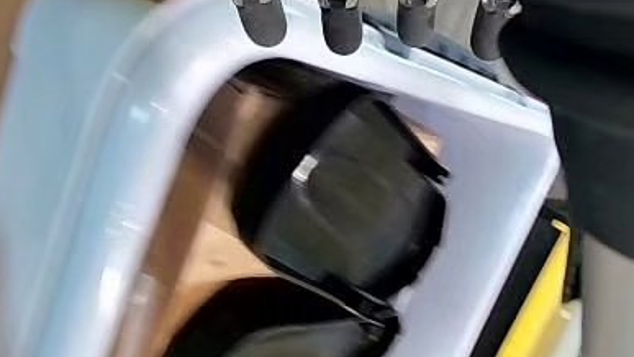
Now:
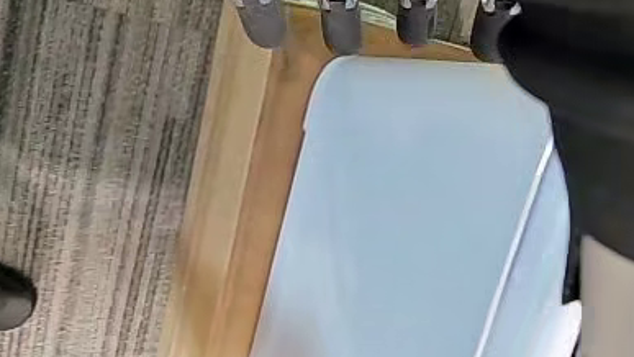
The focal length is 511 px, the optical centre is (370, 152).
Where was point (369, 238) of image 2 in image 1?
[55, 175]
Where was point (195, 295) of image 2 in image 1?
out of view
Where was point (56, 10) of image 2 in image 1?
out of view
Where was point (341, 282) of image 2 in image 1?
[30, 218]
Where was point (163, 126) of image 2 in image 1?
out of view
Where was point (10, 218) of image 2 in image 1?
out of view
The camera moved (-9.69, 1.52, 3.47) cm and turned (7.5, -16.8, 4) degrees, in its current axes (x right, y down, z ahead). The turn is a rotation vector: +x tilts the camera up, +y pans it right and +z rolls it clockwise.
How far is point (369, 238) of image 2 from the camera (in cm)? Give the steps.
Same point in image 1: (55, 175)
Lens distortion: small
Corrected for the turn = (55, 175) rotated by (-7.5, 16.8, -4) degrees = (236, 251)
Shift in x = 236 - 369 = -133 px
Pixels from centre = 236 - 370 = -134 px
Depth = (focal length · move right - pixels from centre · move ahead) / shift = (511 · (-9.69) - (-134) · 3.47) / (-133) = (-4951.59 - (-464.98)) / (-133) = -4486.61 / (-133) = 33.7 cm
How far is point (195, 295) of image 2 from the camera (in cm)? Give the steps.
Same point in image 1: out of view, so can't triangulate
Depth ≈ 52.8 cm
